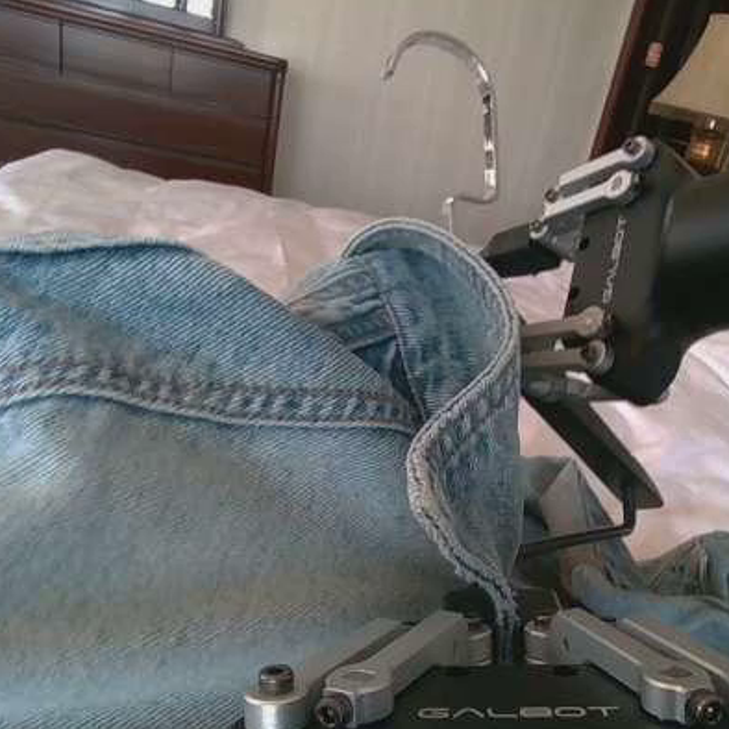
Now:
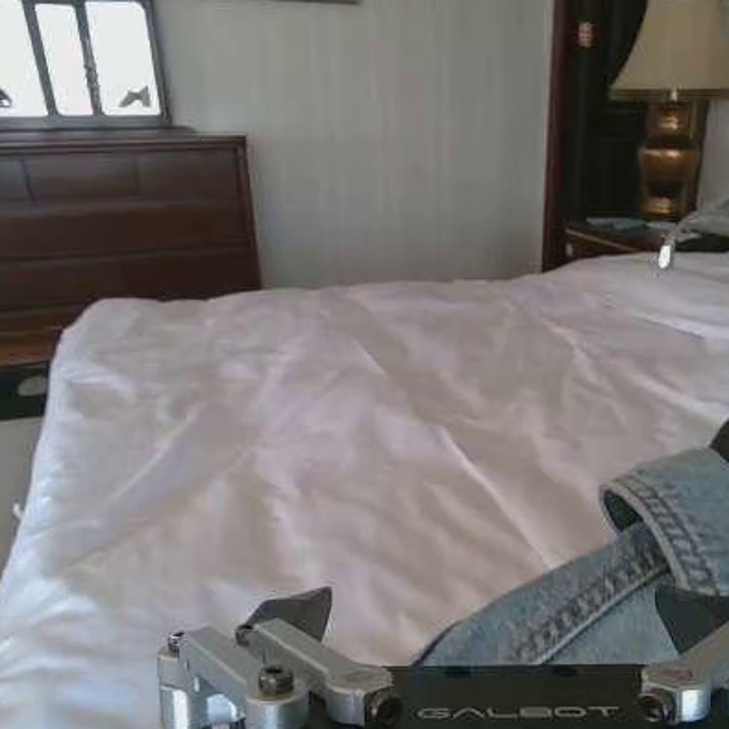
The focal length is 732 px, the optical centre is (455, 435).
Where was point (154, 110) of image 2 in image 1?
[207, 15]
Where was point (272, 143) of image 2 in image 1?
[318, 79]
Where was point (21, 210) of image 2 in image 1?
[47, 73]
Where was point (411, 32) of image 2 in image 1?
[482, 7]
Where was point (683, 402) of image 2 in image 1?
hidden
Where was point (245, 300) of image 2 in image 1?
[199, 185]
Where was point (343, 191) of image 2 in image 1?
[377, 146]
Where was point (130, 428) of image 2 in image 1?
out of view
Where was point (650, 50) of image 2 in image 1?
[698, 69]
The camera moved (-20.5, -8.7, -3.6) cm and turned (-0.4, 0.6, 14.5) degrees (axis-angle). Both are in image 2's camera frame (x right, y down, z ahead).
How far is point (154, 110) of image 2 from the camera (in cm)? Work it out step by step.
Same point in image 1: (207, 15)
Lens distortion: small
With the camera's turn undone = (207, 15) rotated by (0.4, -0.6, -14.5) degrees = (99, 84)
Disparity in x = 99 - 154 = -55 px
Pixels from centre = 99 - 455 = -356 px
Depth = (focal length * move right - pixels from centre * move ahead) / disparity = (732 * (-20.5) - (-356) * (-3.6)) / (-55) = (-15006 - 1281.6) / (-55) = -16287.6 / (-55) = 296.1 cm
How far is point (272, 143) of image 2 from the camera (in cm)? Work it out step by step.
Same point in image 1: (318, 79)
Lens distortion: small
With the camera's turn undone = (318, 79) rotated by (0.4, -0.6, -14.5) degrees = (224, 119)
Disparity in x = 224 - 272 = -48 px
Pixels from centre = 224 - 455 = -231 px
Depth = (focal length * move right - pixels from centre * move ahead) / disparity = (732 * (-20.5) - (-231) * (-3.6)) / (-48) = (-15006 - 831.6) / (-48) = -15837.6 / (-48) = 329.9 cm
